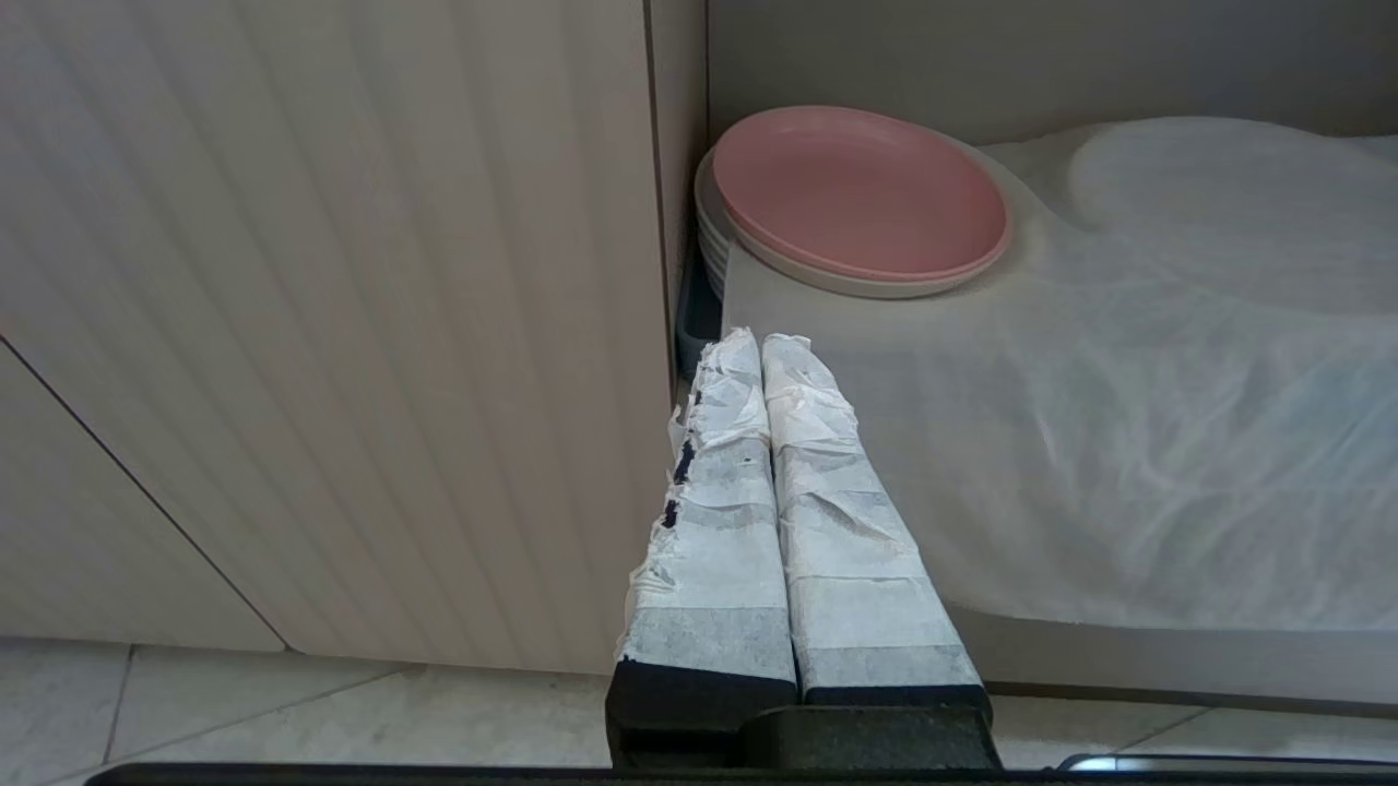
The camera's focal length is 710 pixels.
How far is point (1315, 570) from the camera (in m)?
0.509
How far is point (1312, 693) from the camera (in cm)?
68.8
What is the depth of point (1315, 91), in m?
0.622
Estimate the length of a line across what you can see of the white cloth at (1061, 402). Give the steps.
Real span ≈ 40.9 cm
Edges: (1061, 134), (1061, 620)
Span in the image = 620 - 134 = 486 px
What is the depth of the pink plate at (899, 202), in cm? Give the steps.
Real span ≈ 20.1 cm
Edges: (713, 165), (1010, 224)
Span in the image = √((1010 - 713)² + (224 - 165)²) = 303 px
Distance from the camera = focal length · real span / span in the image = 710 · 20.1 / 303 = 47.1 cm
